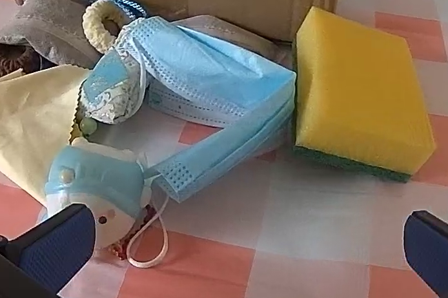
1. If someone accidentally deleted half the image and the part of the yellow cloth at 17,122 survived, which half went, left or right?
right
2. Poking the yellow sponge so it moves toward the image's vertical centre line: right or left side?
right
